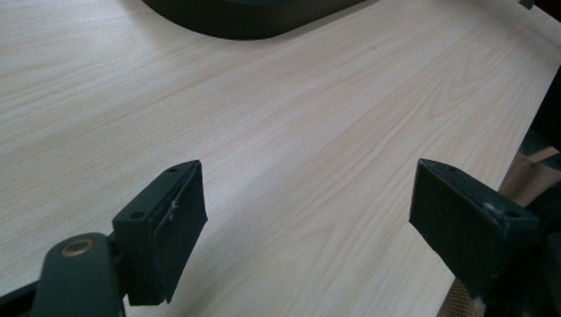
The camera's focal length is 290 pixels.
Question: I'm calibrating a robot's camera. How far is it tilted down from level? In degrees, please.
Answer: 56

